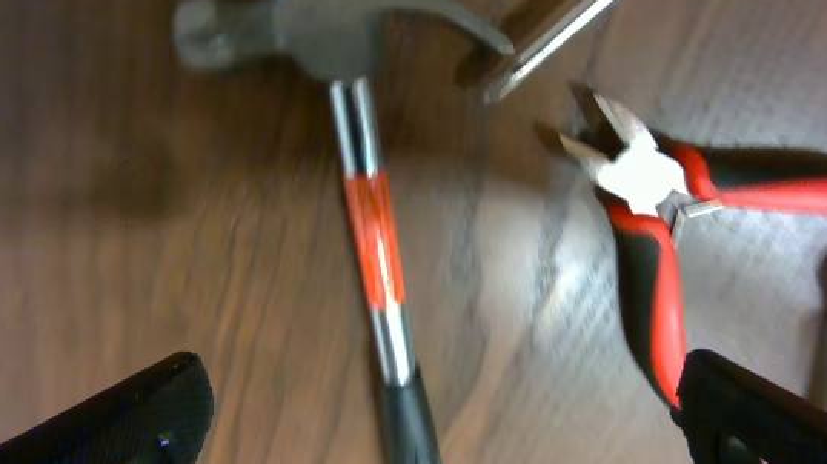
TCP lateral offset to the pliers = Right 0.09m
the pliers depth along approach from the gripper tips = 0.05m
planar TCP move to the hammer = Left 0.03m, up 0.06m
